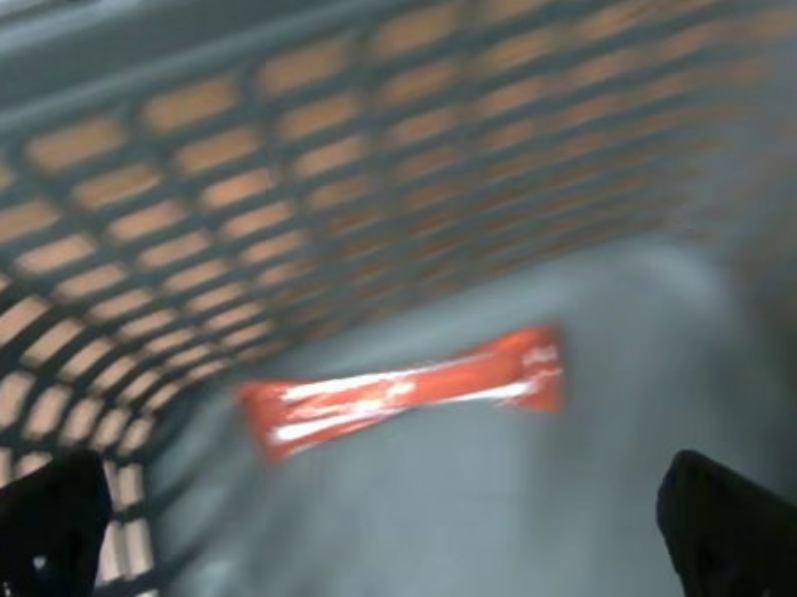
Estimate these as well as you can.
Tool tip moves 100 mm along its heading. Still short of the long red packet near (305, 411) afterwards? Yes
how much to nudge the hand left or right for the long red packet The left-right offset of the long red packet with respect to the end effector is 45 mm left.
